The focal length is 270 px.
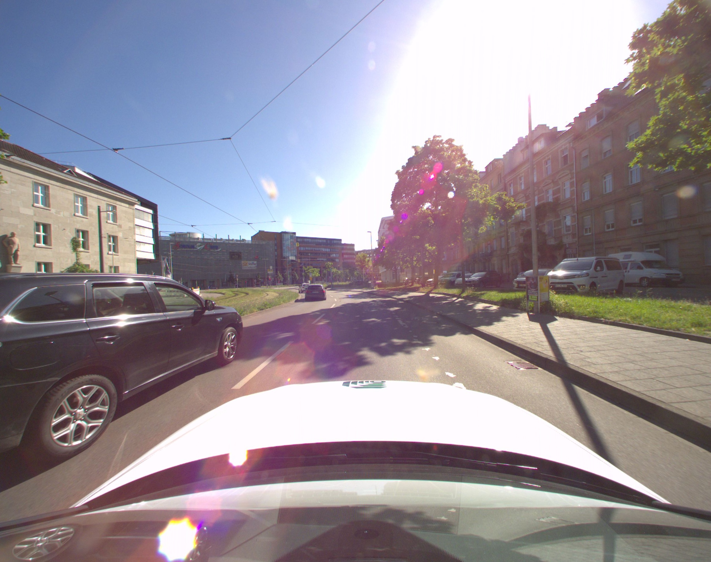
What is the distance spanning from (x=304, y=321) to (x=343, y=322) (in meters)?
1.56

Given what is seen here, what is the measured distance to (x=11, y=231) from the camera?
72.0 ft

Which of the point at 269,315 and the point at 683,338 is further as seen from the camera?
the point at 269,315

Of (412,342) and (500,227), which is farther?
(500,227)

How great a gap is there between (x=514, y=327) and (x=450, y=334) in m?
1.62

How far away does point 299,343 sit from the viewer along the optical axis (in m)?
6.61

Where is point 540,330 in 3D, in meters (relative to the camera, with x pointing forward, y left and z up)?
(6.38, -4.32, -1.21)

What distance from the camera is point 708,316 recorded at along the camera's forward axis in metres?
5.91

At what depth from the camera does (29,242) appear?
908 inches

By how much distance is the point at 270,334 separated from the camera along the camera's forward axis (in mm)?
7768

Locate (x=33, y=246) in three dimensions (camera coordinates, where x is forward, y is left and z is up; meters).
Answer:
(23.35, 28.69, 2.83)

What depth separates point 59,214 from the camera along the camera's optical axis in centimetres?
2539

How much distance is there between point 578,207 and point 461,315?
90.6 feet

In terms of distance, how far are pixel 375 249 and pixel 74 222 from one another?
4688 centimetres

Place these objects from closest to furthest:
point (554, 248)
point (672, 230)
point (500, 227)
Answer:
point (672, 230), point (554, 248), point (500, 227)

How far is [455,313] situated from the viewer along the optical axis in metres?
10.4

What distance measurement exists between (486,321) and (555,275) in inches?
304

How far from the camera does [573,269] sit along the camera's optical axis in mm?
13037

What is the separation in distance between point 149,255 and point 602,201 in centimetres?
8256

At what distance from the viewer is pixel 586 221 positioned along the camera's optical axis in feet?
89.0

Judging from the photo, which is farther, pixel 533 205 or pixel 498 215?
pixel 498 215

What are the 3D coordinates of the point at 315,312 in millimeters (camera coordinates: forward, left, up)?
(13320, 2234, -1615)

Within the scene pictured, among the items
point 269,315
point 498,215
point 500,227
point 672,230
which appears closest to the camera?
point 269,315
